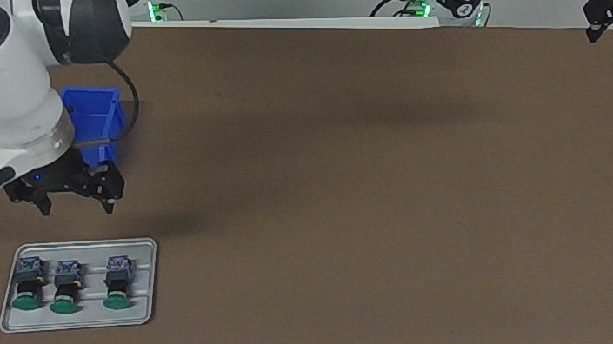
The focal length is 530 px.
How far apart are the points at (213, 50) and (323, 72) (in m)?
0.25
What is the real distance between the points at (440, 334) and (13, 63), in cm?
72.1
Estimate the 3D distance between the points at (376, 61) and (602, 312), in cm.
63.7
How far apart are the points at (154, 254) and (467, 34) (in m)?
0.84
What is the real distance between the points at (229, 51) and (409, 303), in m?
0.65
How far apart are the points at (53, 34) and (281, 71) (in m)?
0.64
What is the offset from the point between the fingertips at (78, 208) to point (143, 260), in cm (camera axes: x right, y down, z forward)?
5.7, 10.9, 13.8
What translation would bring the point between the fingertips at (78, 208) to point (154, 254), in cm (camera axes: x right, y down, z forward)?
7.3, 10.0, 14.5
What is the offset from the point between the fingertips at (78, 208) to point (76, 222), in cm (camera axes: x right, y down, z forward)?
-7.2, 5.1, 17.4
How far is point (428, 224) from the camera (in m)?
0.96
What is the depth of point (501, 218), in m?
0.96
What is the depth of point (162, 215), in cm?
96.2
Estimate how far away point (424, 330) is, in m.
0.85
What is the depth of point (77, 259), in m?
0.91
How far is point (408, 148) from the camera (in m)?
1.06
